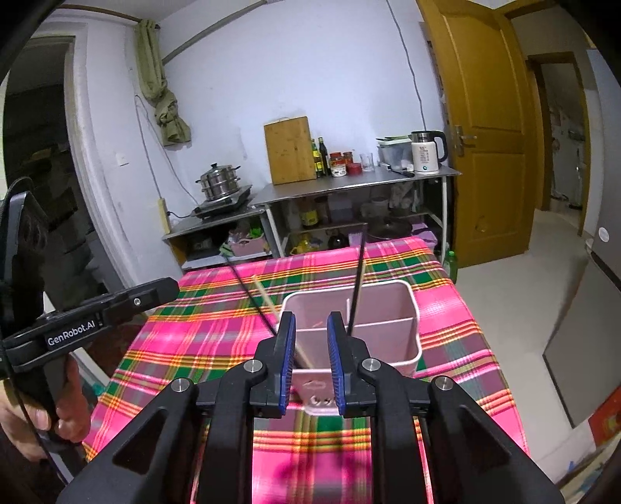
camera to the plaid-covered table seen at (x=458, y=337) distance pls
~31.3 cm

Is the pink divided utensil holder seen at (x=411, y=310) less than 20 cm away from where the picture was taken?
no

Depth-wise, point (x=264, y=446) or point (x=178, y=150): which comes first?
point (x=264, y=446)

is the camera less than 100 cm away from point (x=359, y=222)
no

